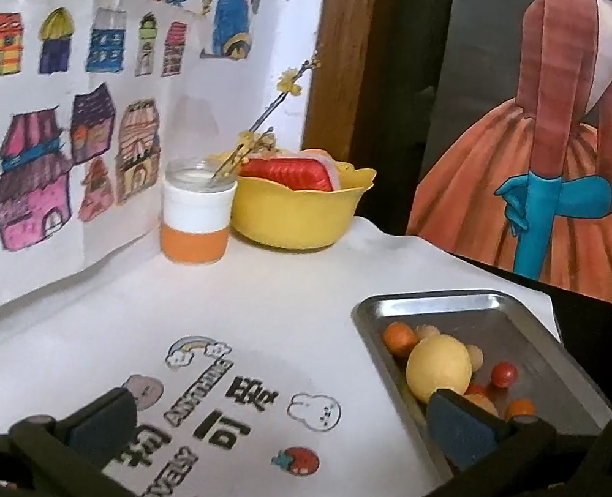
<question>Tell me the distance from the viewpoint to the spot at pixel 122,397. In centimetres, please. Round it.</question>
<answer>Looks like 12 centimetres.</answer>
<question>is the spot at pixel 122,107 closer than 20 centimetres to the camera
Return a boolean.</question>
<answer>false</answer>
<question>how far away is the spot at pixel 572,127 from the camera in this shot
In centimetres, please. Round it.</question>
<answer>Around 74 centimetres.</answer>
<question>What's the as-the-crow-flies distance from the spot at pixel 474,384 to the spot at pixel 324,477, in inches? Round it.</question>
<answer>About 6 inches, straight-line.</answer>
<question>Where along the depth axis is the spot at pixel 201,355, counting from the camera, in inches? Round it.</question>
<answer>The camera is 14 inches from the spot at pixel 201,355.</answer>
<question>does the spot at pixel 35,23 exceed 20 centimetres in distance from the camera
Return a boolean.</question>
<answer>true</answer>
